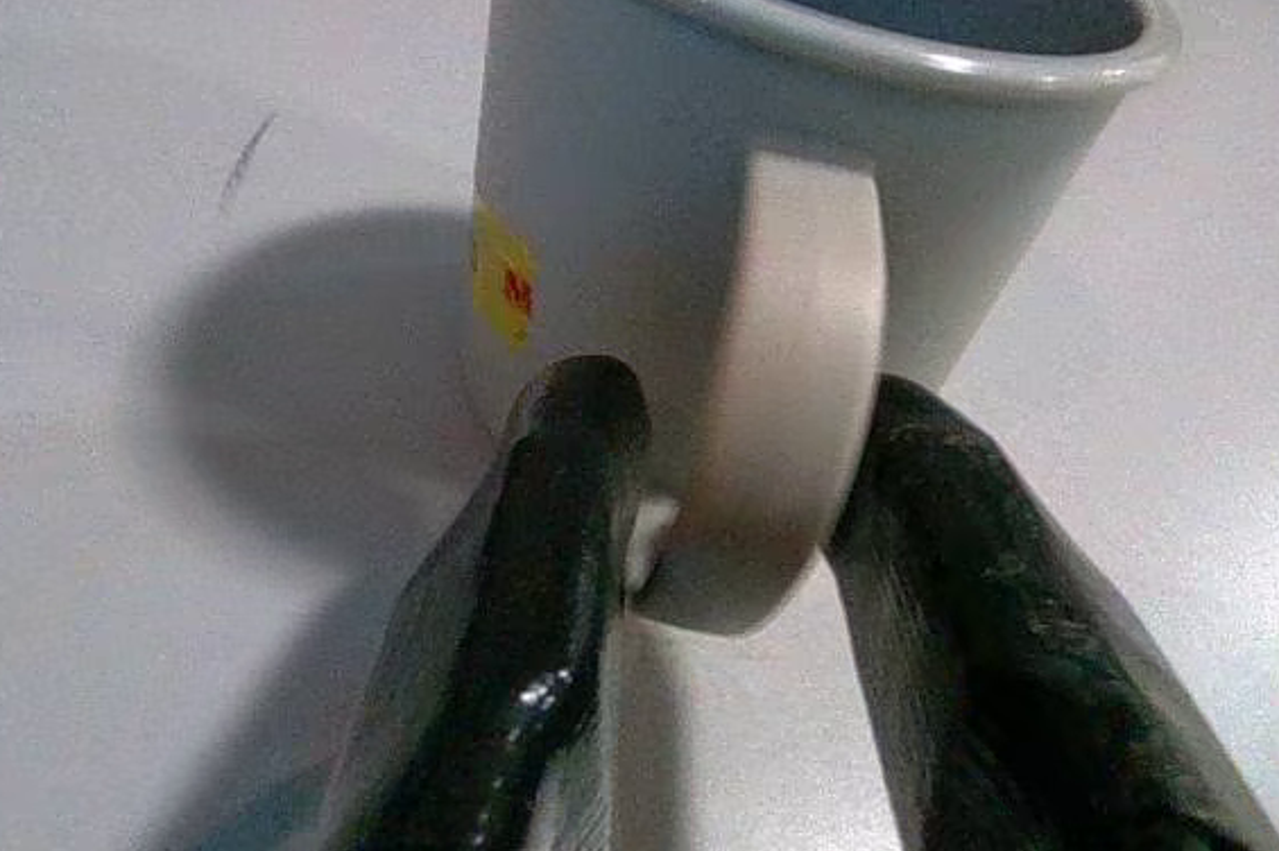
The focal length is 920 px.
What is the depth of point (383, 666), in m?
0.066
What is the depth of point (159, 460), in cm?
12.6
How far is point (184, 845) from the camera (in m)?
0.093
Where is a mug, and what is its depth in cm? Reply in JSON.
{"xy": [802, 84], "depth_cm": 8.8}
